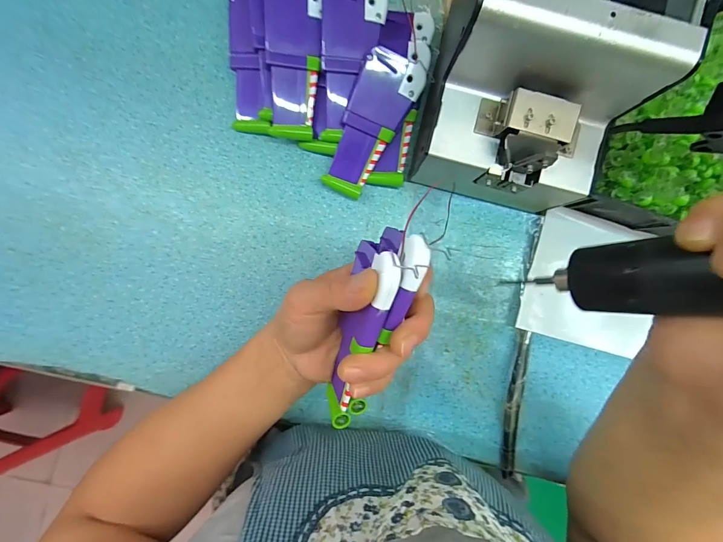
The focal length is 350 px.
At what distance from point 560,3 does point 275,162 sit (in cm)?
23.8

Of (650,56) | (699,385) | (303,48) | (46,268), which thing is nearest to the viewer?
(699,385)

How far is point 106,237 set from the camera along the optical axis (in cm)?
32.1

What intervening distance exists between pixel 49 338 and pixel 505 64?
1.479 feet

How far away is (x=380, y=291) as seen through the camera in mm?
185

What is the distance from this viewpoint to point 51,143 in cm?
32.6

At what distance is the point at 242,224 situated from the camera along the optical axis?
1.068 feet

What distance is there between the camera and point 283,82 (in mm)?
298

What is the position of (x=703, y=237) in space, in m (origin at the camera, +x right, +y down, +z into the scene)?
(0.126, -0.012, 0.128)

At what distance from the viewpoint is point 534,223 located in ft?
1.077

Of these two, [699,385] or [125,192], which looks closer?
[699,385]

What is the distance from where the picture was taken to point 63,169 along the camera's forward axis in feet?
1.052

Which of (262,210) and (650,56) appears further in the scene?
(262,210)

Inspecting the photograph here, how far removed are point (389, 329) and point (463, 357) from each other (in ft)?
0.533

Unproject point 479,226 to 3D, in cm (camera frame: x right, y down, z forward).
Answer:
(11.2, -4.2, 33.1)

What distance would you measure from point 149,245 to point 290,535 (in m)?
0.266

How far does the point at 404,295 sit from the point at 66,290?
0.328 meters

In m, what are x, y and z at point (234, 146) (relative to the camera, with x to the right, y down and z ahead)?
(-0.120, -0.117, 0.326)

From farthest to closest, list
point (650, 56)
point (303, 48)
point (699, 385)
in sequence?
1. point (303, 48)
2. point (650, 56)
3. point (699, 385)

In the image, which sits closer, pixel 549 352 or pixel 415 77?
pixel 415 77

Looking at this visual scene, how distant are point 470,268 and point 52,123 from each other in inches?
16.44

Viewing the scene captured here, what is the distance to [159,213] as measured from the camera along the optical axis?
32.2 centimetres

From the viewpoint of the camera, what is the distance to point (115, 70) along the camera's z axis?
327 millimetres
